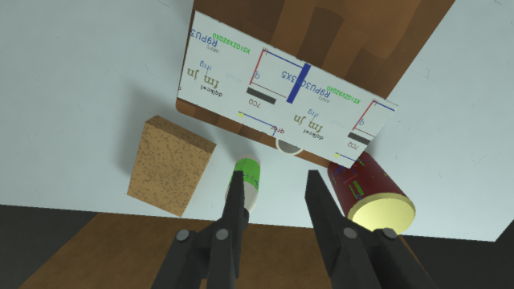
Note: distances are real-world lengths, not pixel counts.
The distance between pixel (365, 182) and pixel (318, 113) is 12 centimeters.
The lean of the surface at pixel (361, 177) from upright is 0 degrees.
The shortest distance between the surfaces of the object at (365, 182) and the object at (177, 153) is 19 centimeters.
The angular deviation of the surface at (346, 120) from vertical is 90 degrees.
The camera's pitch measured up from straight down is 27 degrees.
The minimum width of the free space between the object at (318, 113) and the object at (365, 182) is 5 centimeters.
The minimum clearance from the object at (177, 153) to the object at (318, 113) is 9 centimeters.
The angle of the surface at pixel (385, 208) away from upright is 90 degrees.
